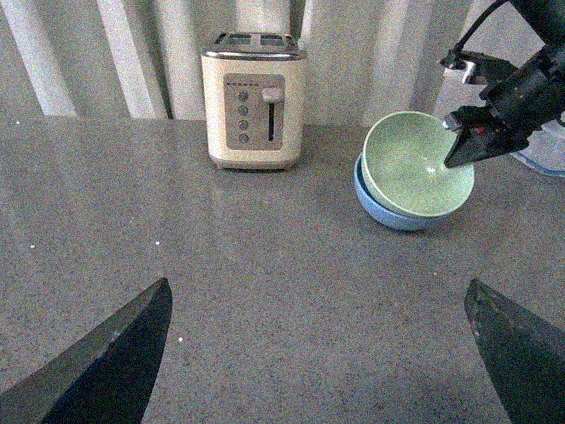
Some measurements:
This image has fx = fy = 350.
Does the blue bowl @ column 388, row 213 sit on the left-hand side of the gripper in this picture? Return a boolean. False
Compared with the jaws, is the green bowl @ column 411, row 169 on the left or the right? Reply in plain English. Horizontally, the green bowl @ column 411, row 169 is offset from the gripper to the right.
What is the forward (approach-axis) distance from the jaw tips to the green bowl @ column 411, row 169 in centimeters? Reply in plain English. The approach depth from the fingertips to the green bowl @ column 411, row 169 is about 37.2 centimetres.
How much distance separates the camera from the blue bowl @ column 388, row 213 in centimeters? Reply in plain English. From where the picture was taken, the blue bowl @ column 388, row 213 is about 42.5 centimetres away.
